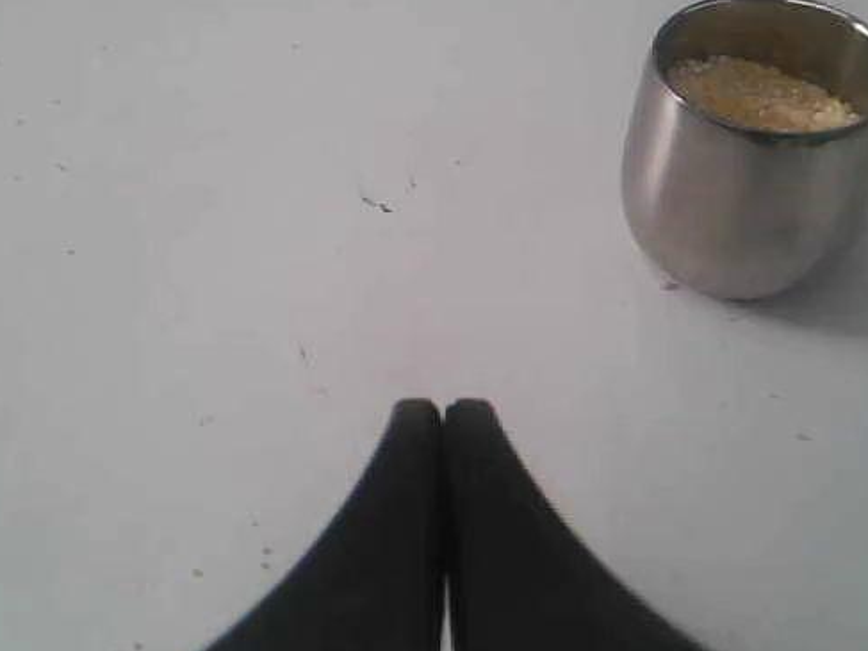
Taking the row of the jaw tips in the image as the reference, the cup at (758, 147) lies above it.
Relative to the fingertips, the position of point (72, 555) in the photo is lower.
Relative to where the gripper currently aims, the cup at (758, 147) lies 8 cm to the right and 1 cm up.
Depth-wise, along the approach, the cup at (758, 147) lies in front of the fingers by 11 cm.
